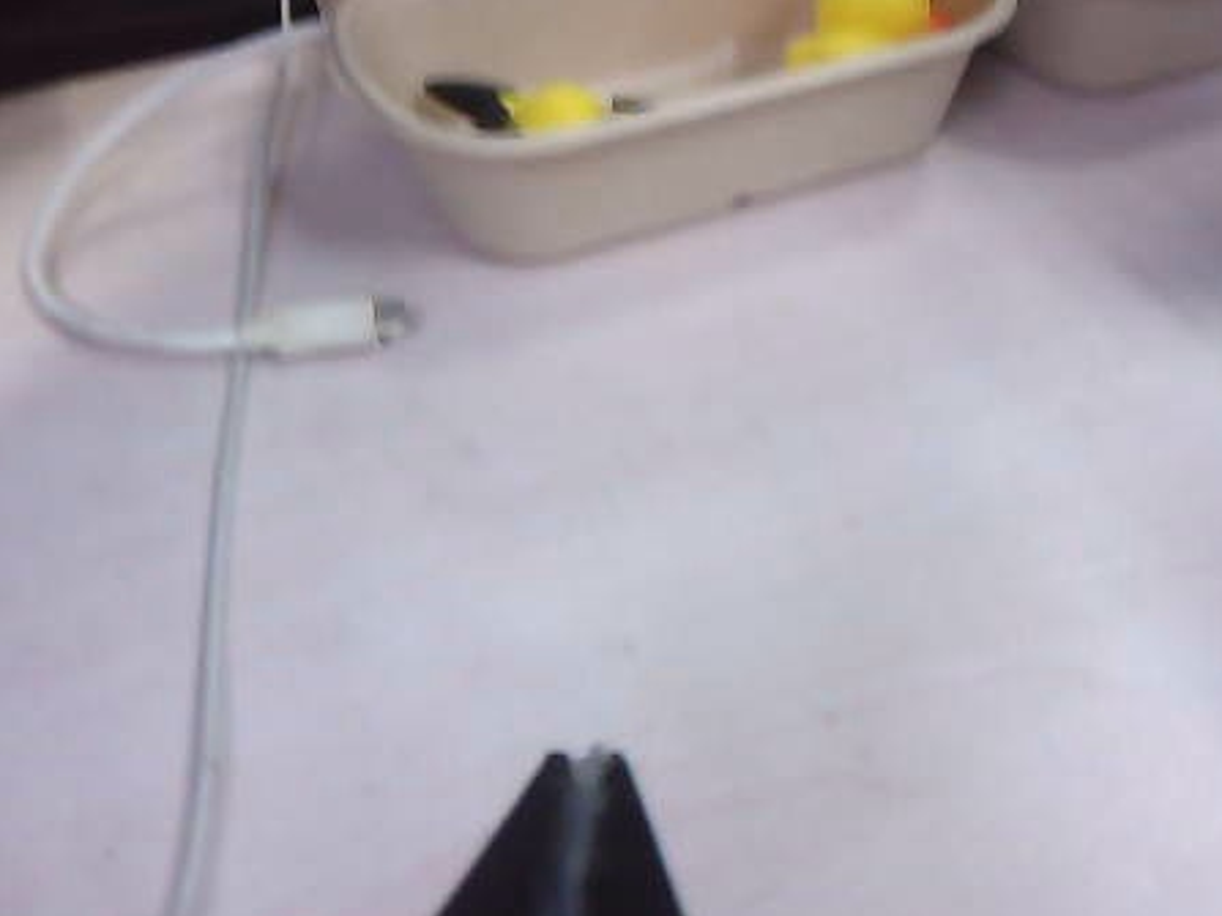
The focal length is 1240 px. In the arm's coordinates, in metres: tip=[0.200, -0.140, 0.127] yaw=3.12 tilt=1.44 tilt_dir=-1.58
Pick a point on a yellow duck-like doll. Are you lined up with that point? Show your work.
Yellow duck-like doll: at (873, 1)
Where the gripper would land if it went straight down: below the picture
Offset right in the picture: about 0.050 m
Offset up in the picture: about 0.286 m
Picture right, in the arm's axes = (cos(yaw), sin(yaw)) = (cos(3.12), sin(3.12)) = (-1.000, 0.022)
Picture up, in the arm's axes = (-sin(yaw), cos(yaw)) = (-0.022, -1.000)
Move = offset right * picture right + offset up * picture up = 0.050 * (-1.000, 0.022) + 0.286 * (-0.022, -1.000) = (-0.056, -0.285) m
New position = tip + move = (0.200, -0.140) + (-0.056, -0.285) = (0.144, -0.425) m
Distance to move = sqrt((-0.056)^2 + (-0.285)^2) = 0.290 m
Lined up (within 0.02 m)? 0.290 >= 0.02, so no
